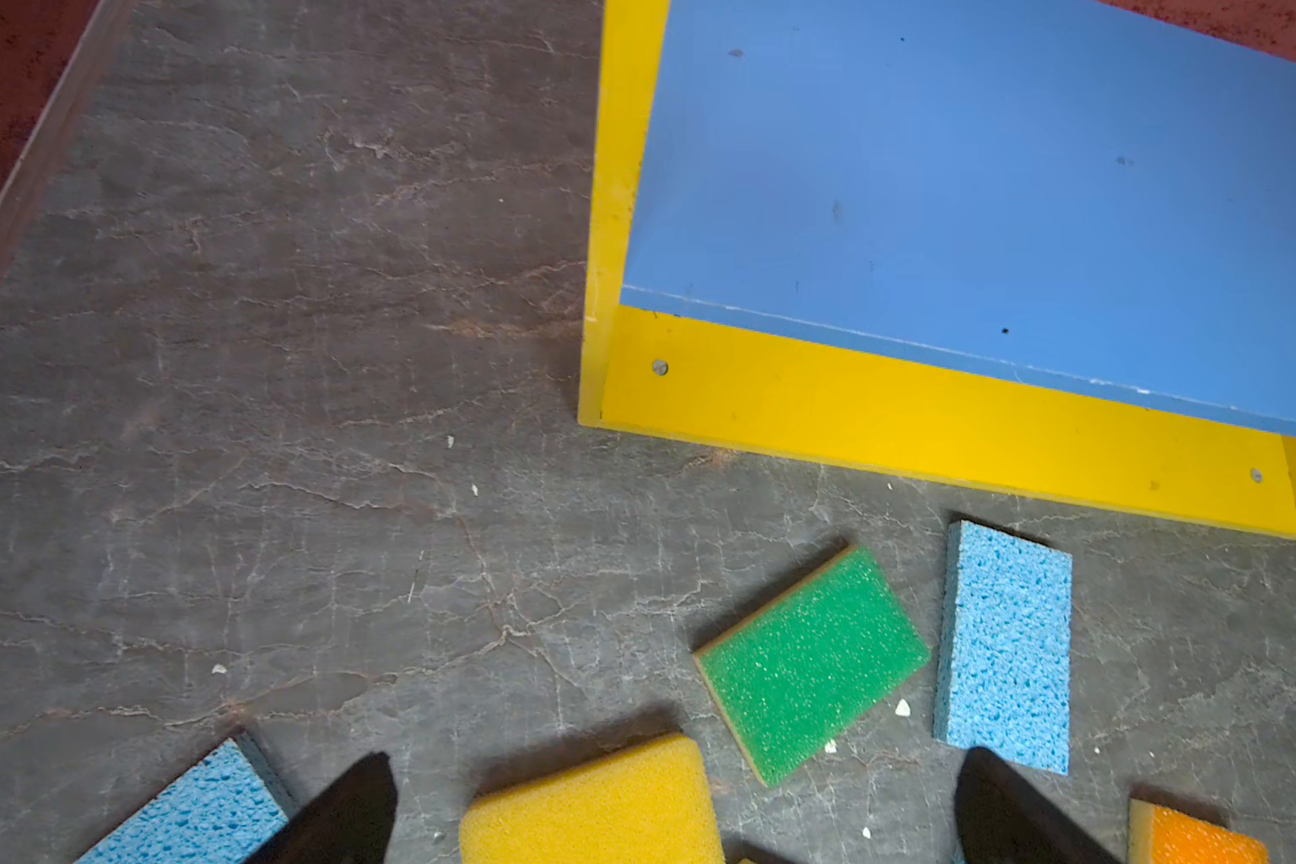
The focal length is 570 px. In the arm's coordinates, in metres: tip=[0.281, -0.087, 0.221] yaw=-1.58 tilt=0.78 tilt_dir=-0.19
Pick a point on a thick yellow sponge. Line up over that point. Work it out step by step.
Thick yellow sponge: pixel (593, 861)
Where the gripper would land: (595, 694)
Offset right in the image ≈ 0.001 m
Offset up in the image ≈ -0.064 m
Image right, in the arm's axes = (cos(yaw), sin(yaw)) = (cos(-1.58), sin(-1.58)) = (-0.009, -1.000)
Image up, in the arm's axes = (-sin(yaw), cos(yaw)) = (1.000, -0.009)
Move = offset right × image right + offset up × image up = 0.001 × (-0.009, -1.000) + (-0.064) × (1.000, -0.009) = (-0.064, 0.000) m
Goal = tip + move = (0.281, -0.087) + (-0.064, 0.000) = (0.217, -0.087) m
Distance to move = √((-0.064)² + 0.000²) = 0.064 m
Already lined up (within 0.02 m)? 0.064 ≥ 0.02, so no
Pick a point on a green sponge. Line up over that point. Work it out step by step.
Green sponge: pixel (829, 646)
Where the gripper would land: (595, 694)
Offset right in the image ≈ 0.123 m
Offset up in the image ≈ 0.021 m
Image right, in the arm's axes = (cos(yaw), sin(yaw)) = (cos(-1.58), sin(-1.58)) = (-0.009, -1.000)
Image up, in the arm's axes = (-sin(yaw), cos(yaw)) = (1.000, -0.009)
Move = offset right × image right + offset up × image up = 0.123 × (-0.009, -1.000) + 0.021 × (1.000, -0.009) = (0.020, -0.123) m
Goal = tip + move = (0.281, -0.087) + (0.020, -0.123) = (0.301, -0.210) m
Distance to move = √(0.020² + (-0.123)²) = 0.125 m
Already lined up (within 0.02 m)? 0.125 ≥ 0.02, so no
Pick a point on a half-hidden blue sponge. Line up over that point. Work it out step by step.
Half-hidden blue sponge: pixel (1004, 643)
Where the gripper would land: (595, 694)
Offset right in the image ≈ 0.234 m
Offset up in the image ≈ 0.022 m
Image right, in the arm's axes = (cos(yaw), sin(yaw)) = (cos(-1.58), sin(-1.58)) = (-0.009, -1.000)
Image up, in the arm's axes = (-sin(yaw), cos(yaw)) = (1.000, -0.009)
Move = offset right × image right + offset up × image up = 0.234 × (-0.009, -1.000) + 0.022 × (1.000, -0.009) = (0.020, -0.234) m
Goal = tip + move = (0.281, -0.087) + (0.020, -0.234) = (0.301, -0.321) m
Distance to move = √(0.020² + (-0.234)²) = 0.235 m
Already lined up (within 0.02 m)? 0.235 ≥ 0.02, so no
